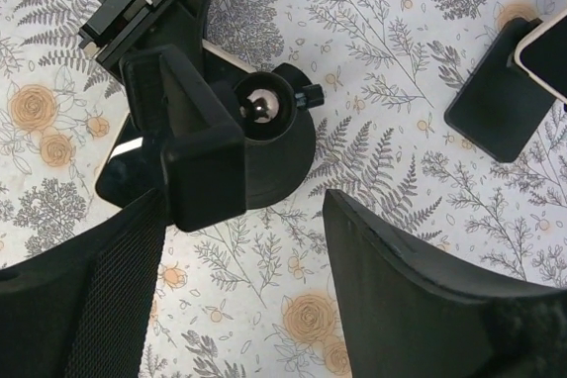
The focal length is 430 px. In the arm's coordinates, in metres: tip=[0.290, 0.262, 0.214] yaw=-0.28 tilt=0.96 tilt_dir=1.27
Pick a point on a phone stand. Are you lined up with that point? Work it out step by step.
Phone stand: at (498, 110)
Where the gripper would land if lowered vertically: (245, 197)
Offset right in the image ~ 0.220 m
Offset up in the image ~ 0.066 m
Image right, in the arm's axes = (cos(yaw), sin(yaw)) = (cos(-0.28), sin(-0.28)) = (0.961, -0.276)
Image up, in the arm's axes = (-sin(yaw), cos(yaw)) = (0.276, 0.961)
Move = offset right * image right + offset up * image up = 0.220 * (0.961, -0.276) + 0.066 * (0.276, 0.961) = (0.230, 0.003) m
Target = tip + move = (0.290, 0.262) + (0.230, 0.003) = (0.520, 0.265) m
Distance to move = sqrt(0.230**2 + 0.003**2) = 0.230 m
Lined up (within 0.02 m)? 0.230 >= 0.02, so no
